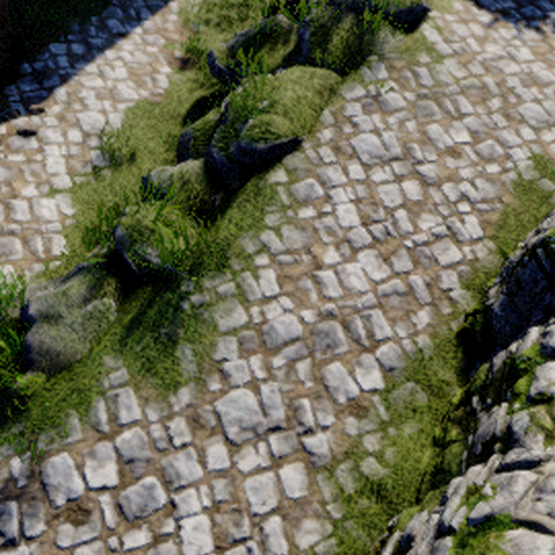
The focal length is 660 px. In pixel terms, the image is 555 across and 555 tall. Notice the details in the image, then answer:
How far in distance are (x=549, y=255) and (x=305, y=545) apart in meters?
3.52

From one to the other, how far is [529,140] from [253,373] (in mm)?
5373

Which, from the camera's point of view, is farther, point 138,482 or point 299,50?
point 299,50

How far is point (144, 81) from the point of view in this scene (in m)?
11.1

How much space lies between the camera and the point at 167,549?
5.81 metres

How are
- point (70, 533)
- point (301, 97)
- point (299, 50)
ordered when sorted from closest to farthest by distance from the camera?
point (70, 533), point (301, 97), point (299, 50)

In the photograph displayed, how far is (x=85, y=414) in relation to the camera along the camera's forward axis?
20.5ft

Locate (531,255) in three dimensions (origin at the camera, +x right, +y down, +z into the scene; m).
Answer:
(2.49, -0.21, 6.38)

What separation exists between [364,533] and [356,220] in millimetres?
3594

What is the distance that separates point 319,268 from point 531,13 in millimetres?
7044

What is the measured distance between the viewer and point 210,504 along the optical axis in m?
6.05

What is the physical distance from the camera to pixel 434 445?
6388 millimetres

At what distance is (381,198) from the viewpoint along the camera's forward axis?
8195mm

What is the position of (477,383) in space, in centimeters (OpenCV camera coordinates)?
(191, 100, 623)

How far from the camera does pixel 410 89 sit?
9328mm

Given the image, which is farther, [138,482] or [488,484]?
[138,482]

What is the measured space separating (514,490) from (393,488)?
1.90 m

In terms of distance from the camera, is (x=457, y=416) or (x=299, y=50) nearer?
(x=457, y=416)

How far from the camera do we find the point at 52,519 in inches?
228

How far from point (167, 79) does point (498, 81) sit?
544cm

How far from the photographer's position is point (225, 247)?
7.44 metres

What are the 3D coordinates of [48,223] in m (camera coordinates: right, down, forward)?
(-2.93, -0.70, 8.49)

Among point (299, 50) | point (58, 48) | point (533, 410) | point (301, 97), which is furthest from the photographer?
point (58, 48)
